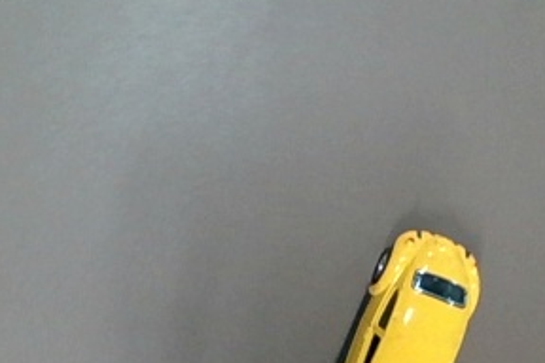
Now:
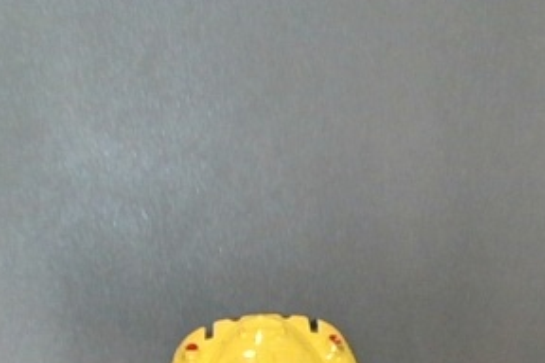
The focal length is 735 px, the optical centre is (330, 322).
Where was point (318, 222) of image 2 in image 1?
[544, 8]
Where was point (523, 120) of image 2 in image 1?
out of view
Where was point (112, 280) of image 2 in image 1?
out of view
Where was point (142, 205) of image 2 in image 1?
out of view
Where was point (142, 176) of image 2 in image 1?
out of view
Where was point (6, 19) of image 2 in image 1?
out of view
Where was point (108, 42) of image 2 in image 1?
out of view
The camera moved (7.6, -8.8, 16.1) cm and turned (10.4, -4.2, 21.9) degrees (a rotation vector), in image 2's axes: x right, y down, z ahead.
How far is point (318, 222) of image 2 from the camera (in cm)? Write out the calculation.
Same point in image 1: (544, 8)
Lens distortion: small
Corrected for the turn = (544, 8) rotated by (-10.4, 4.2, -21.9) degrees = (483, 86)
Shift in x = 483 - 318 = 165 px
Pixels from centre = 483 - 330 = 153 px
Depth = (focal length · move right - pixels from centre · move ahead) / shift = (735 · 7.6 - 153 · 16.1) / 165 = (5586 - 2463.3) / 165 = 3122.7 / 165 = 18.9 cm
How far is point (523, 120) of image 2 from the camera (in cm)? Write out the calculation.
Same point in image 1: out of view, so can't triangulate
Estimated depth ≈ 19.2 cm
